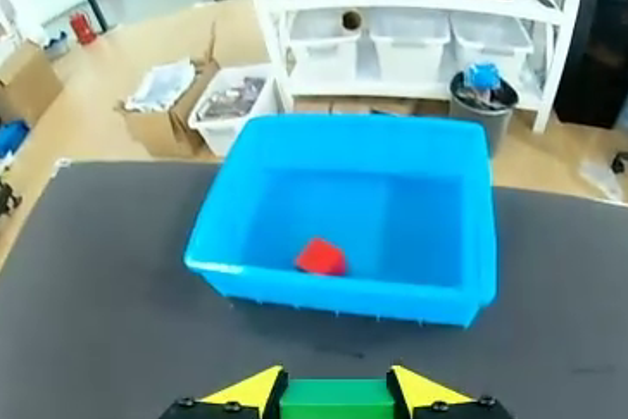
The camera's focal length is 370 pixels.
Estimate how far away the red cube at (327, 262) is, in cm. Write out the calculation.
True span ≈ 3.7 cm
Edges: (303, 250), (344, 271)
Span in the image = √((344 − 303)² + (271 − 250)²) = 46 px
Distance = focal length × true span / span in the image = 370 × 3.7 / 46 = 29.8 cm
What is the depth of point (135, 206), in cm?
38.7
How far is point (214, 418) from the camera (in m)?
0.07
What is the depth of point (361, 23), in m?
1.13
